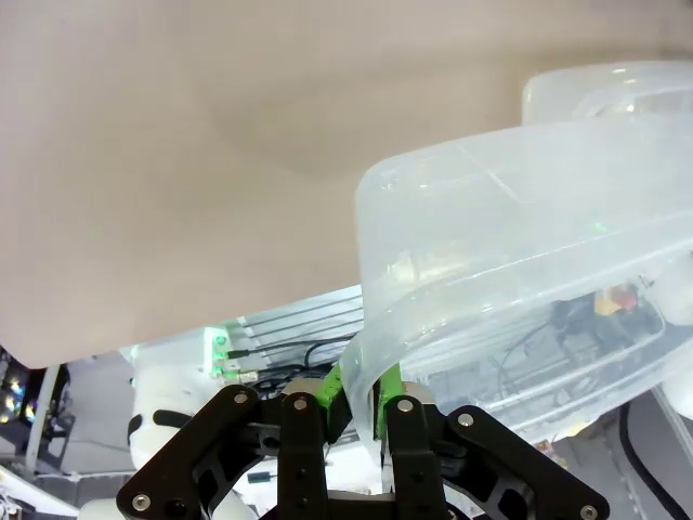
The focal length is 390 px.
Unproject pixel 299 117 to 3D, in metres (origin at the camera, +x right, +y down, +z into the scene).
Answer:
(-0.036, -0.112, 0.283)

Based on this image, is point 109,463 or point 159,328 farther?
point 109,463

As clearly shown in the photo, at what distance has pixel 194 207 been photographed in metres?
0.317

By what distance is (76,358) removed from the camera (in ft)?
1.359

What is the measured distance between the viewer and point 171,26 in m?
0.217

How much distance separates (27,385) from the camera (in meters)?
1.388

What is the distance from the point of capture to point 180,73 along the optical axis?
0.241 metres

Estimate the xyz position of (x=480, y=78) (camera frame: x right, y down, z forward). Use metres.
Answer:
(0.109, -0.152, 0.282)

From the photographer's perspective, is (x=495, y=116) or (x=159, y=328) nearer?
(x=495, y=116)

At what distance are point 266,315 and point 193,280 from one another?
260 mm

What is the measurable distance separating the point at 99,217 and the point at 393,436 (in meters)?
0.321

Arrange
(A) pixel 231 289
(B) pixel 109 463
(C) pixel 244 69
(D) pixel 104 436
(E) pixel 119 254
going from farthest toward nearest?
(B) pixel 109 463
(D) pixel 104 436
(A) pixel 231 289
(E) pixel 119 254
(C) pixel 244 69

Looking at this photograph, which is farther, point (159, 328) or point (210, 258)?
point (159, 328)

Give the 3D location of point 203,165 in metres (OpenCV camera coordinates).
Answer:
(-0.114, -0.080, 0.293)

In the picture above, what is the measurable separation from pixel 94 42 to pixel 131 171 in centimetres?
11.2

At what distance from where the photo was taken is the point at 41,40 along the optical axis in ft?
0.624

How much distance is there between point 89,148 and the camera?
0.849ft

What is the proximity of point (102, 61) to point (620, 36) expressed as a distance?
1.463ft

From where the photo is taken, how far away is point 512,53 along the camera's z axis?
10.61 inches

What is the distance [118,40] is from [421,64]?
0.741ft

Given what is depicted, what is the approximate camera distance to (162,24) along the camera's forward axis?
0.702ft

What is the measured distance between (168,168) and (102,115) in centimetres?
7.1

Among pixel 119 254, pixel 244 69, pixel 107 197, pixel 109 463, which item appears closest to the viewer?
pixel 244 69
